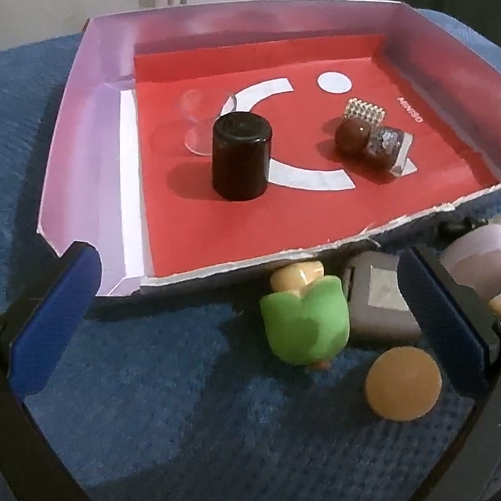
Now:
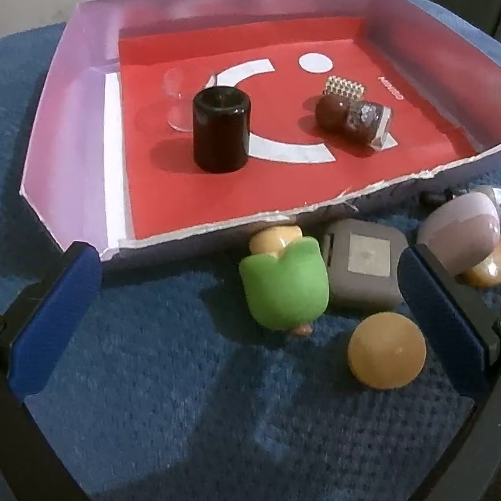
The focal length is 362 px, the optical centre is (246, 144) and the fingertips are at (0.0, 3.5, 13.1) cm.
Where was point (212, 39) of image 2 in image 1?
[229, 56]
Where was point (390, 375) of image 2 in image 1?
[405, 407]
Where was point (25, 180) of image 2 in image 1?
[41, 206]
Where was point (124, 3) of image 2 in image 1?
[140, 18]
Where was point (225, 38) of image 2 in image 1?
[243, 55]
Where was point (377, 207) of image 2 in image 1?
[396, 238]
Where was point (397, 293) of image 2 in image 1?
[413, 322]
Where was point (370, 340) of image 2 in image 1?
[387, 372]
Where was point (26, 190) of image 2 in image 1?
[41, 216]
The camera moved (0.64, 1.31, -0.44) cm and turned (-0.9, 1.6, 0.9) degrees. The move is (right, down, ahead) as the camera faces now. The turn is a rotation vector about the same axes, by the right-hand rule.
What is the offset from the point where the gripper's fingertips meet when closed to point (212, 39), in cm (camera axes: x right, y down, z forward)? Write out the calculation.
Match in image 1: (229, 56)
Lens distortion: too large to triangulate
Depth ≈ 32.5 cm
Right of the camera ≈ -3.2 cm
Down from the camera ≈ -9.7 cm
Offset = (right, down, depth) − fingertips = (-3.2, -9.7, 32.5) − (0.0, 3.5, 13.1) = (-3.2, -13.2, 19.4) cm
Between the fingers? no
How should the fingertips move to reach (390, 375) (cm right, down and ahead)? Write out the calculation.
Match in image 1: (405, 407)
Lens distortion: too large to triangulate
Depth ≈ 12.3 cm
Right of the camera ≈ 6.2 cm
Down from the camera ≈ 9.9 cm
Offset = (right, down, depth) − fingertips = (6.2, 9.9, 12.3) − (0.0, 3.5, 13.1) = (6.2, 6.4, -0.8) cm
Between the fingers? no
